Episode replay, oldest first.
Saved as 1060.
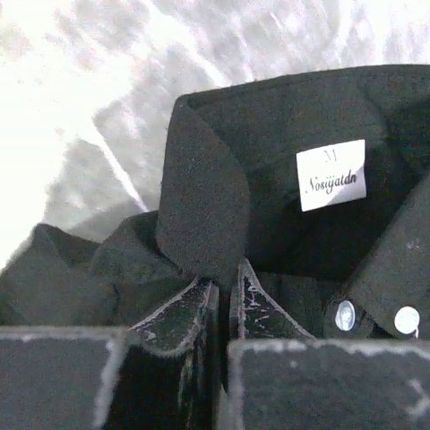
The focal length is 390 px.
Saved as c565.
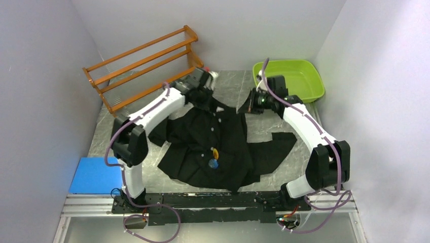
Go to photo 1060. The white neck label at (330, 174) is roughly 0.031 metres across.
